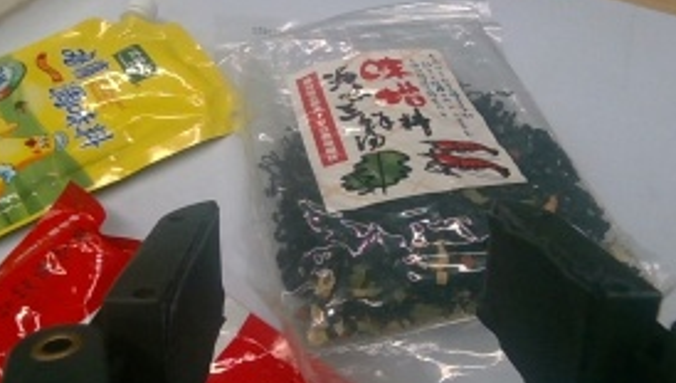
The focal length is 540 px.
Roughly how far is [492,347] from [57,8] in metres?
0.389

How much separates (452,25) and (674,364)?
1.077ft

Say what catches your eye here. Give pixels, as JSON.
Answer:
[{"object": "clear bag", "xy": [405, 201]}, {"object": "red packet", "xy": [11, 337]}]

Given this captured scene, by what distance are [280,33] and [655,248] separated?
26.3cm

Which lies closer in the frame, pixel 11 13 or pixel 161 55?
pixel 161 55

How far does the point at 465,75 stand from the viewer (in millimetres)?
325

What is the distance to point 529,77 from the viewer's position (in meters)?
0.361

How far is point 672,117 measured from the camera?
0.340 meters

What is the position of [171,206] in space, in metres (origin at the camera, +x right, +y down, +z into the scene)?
(-0.090, 0.008, 0.284)

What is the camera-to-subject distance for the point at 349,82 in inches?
12.37

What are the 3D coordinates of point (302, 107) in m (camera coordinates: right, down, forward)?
(-0.021, -0.047, 0.304)

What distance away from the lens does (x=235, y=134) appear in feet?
1.049

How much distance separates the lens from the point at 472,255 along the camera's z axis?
239 mm

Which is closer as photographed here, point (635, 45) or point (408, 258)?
point (408, 258)

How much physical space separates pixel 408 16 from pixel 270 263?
208 millimetres

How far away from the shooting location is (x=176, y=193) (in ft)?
0.952

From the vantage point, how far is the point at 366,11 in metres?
0.373

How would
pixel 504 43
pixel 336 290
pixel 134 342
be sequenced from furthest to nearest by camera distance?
pixel 504 43
pixel 336 290
pixel 134 342
